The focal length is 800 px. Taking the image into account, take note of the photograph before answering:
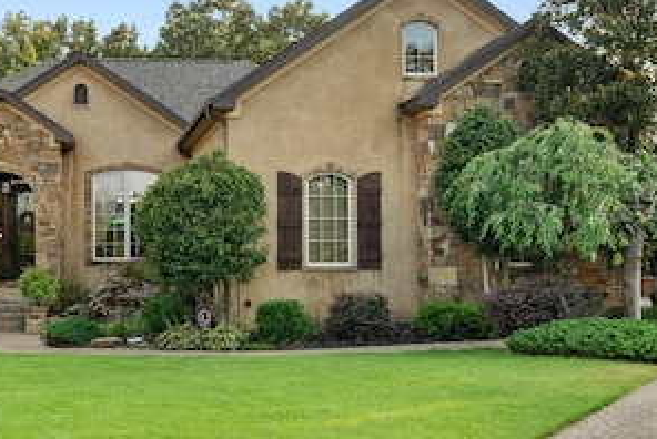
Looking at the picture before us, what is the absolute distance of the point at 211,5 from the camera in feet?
115

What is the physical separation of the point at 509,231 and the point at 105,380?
763 centimetres

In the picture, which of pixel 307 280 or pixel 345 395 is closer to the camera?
pixel 345 395

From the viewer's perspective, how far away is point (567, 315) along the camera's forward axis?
47.5ft

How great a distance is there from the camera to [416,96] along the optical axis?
1567 centimetres

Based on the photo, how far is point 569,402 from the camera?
869 cm

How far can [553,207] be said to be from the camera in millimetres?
14262

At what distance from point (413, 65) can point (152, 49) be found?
21.3 meters

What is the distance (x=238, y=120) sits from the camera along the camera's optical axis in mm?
15173

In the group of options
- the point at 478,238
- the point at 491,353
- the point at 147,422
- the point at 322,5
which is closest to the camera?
the point at 147,422

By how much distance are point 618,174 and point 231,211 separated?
20.6 ft

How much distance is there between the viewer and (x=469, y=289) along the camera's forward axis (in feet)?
52.0

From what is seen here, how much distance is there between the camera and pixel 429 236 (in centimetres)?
1570

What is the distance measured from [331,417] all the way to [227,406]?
1.16 metres

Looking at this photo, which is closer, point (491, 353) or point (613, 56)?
point (491, 353)

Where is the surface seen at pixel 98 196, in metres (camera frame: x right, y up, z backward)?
(-5.53, 0.57, -18.79)

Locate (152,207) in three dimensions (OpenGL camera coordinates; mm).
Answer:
(-3222, 224, -14387)

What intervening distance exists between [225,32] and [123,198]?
16791mm

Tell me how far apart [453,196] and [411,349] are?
10.3 ft

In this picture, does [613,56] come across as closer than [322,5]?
Yes

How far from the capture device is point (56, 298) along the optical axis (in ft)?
55.5

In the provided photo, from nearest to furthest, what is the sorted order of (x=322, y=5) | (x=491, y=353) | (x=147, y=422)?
(x=147, y=422) < (x=491, y=353) < (x=322, y=5)

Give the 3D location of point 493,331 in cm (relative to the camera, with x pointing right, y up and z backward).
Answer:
(282, -197, -1491)
